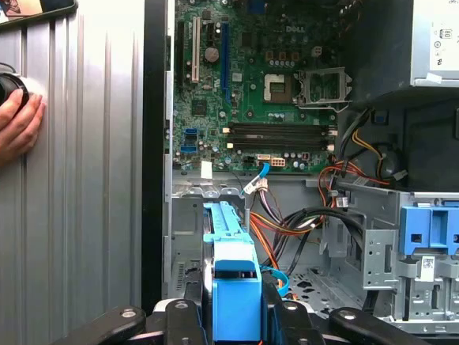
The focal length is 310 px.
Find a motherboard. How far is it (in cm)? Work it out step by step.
Position in the image: (261, 82)
Edge pixels: (260, 166), (263, 4)
Span in pixels = √((263 - 260)² + (166 - 4)²) = 162 px
True span ≈ 22.2 cm
Depth = focal length · true span / span in pixels = 310 · 22.2 / 162 = 42.5 cm
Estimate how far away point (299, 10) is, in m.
0.432
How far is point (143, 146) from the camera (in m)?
0.279
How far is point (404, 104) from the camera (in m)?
0.405
